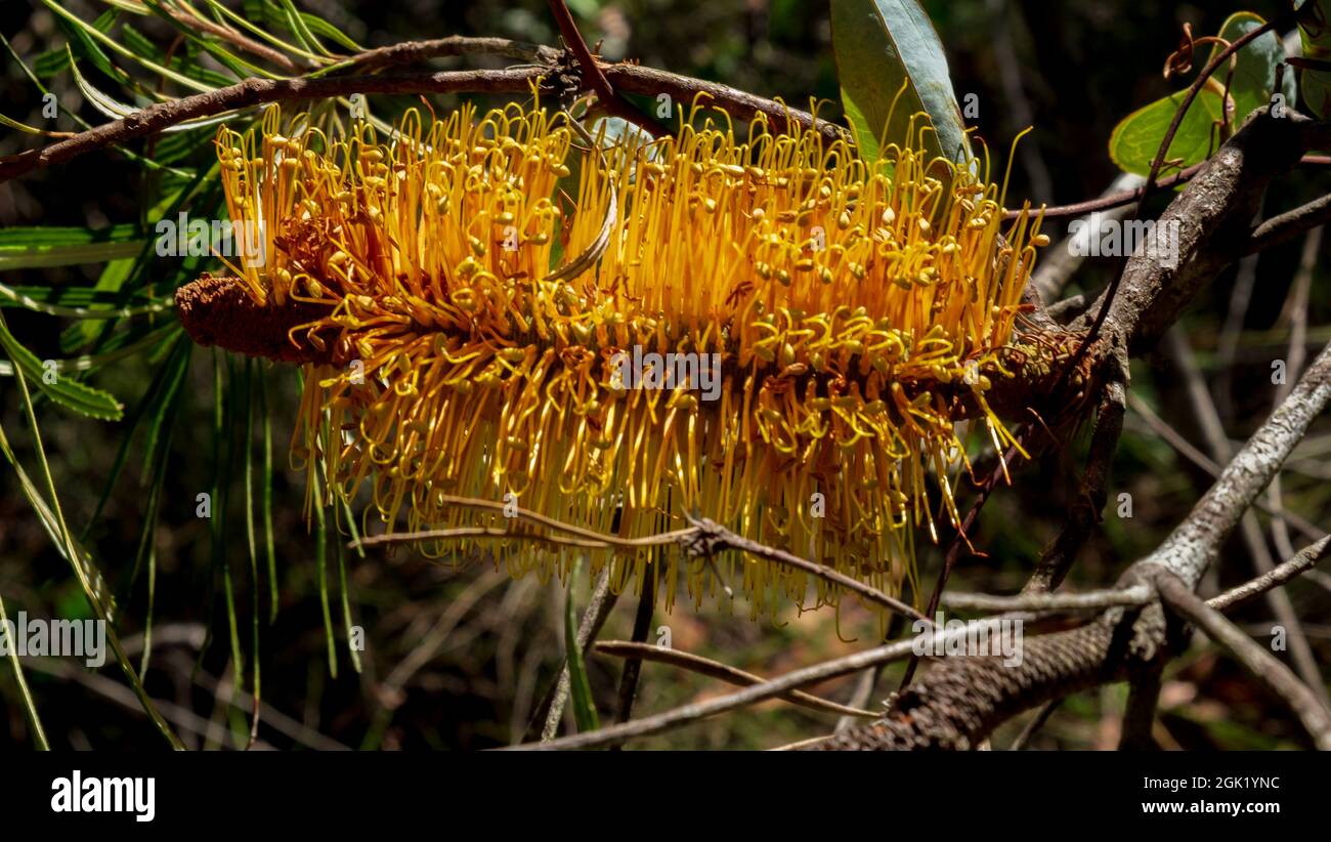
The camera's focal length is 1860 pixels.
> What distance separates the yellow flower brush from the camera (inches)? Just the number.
15.1
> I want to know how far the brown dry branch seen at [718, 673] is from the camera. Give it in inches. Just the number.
15.2
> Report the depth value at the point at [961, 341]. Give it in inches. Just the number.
15.3
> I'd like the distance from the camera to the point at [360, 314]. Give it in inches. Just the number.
15.4
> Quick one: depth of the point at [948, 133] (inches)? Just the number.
16.2
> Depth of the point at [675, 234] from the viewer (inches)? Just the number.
15.1
